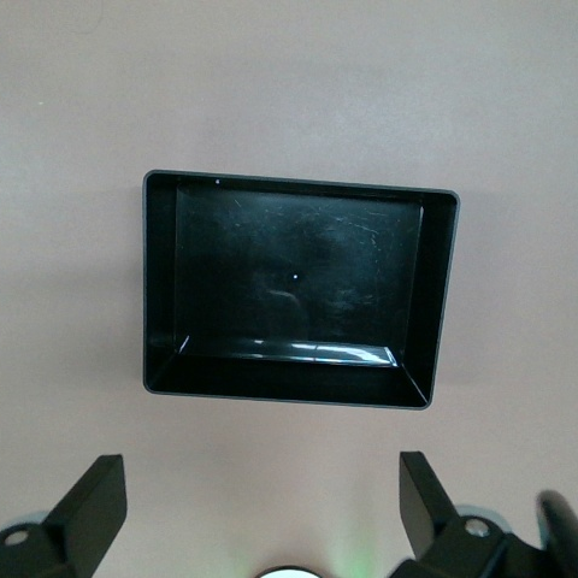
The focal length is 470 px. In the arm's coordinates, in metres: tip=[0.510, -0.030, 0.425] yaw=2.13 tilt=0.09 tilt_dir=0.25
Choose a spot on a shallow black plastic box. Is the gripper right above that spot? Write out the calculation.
Shallow black plastic box: pixel (292, 289)
Spot straight below the gripper: (290, 269)
Gap right in the image ≈ 0.001 m
Gap up in the image ≈ -0.027 m
Image right, in the arm's axes = (cos(yaw), sin(yaw)) = (cos(2.13), sin(2.13)) = (-0.531, 0.848)
Image up, in the arm's axes = (-sin(yaw), cos(yaw)) = (-0.848, -0.531)
Move = gap right * image right + gap up * image up = 0.001 * (-0.531, 0.848) + (-0.027) * (-0.848, -0.531) = (0.022, 0.015) m
Goal = tip + move = (0.510, -0.030) + (0.022, 0.015) = (0.532, -0.015) m
Distance to move = sqrt(0.022^2 + 0.015^2) = 0.027 m
Lined up (within 0.02 m)? 0.027 >= 0.02, so no
